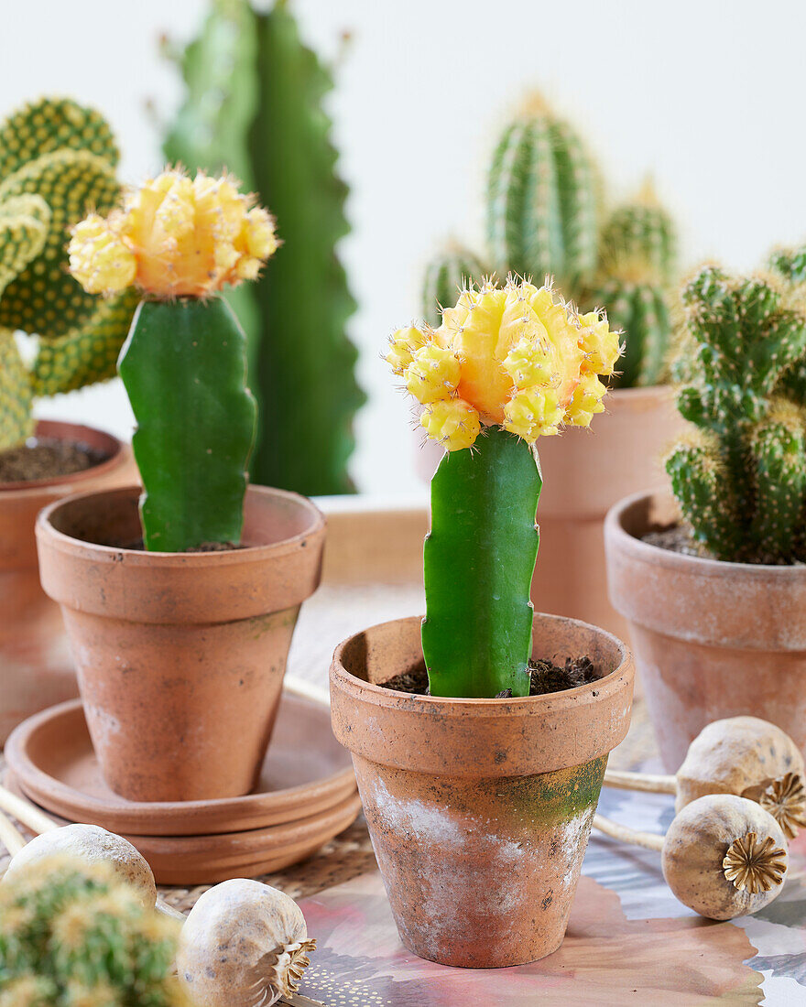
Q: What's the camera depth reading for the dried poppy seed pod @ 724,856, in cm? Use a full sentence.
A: The depth of the dried poppy seed pod @ 724,856 is 56.2 centimetres.
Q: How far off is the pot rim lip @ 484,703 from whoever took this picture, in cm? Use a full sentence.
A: By my estimate, the pot rim lip @ 484,703 is 52.4 centimetres from the camera.
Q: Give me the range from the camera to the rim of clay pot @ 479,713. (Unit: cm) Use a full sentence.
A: Measured from the camera, the rim of clay pot @ 479,713 is 52.3 centimetres away.
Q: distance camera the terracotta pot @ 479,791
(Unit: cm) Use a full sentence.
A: The estimated depth of the terracotta pot @ 479,791 from the camera is 53.0 centimetres.
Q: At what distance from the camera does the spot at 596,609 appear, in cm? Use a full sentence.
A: The spot at 596,609 lies at roughly 81.0 centimetres from the camera.
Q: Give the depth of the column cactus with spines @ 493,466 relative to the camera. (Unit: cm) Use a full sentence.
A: The camera sees the column cactus with spines @ 493,466 at a depth of 52.8 centimetres.
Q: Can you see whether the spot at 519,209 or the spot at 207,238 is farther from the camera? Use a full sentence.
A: Between the spot at 207,238 and the spot at 519,209, the one that lies farther from the camera is the spot at 519,209.
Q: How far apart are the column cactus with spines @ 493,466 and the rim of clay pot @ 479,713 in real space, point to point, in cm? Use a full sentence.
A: distance from the column cactus with spines @ 493,466 to the rim of clay pot @ 479,713 is roughly 7.2 centimetres
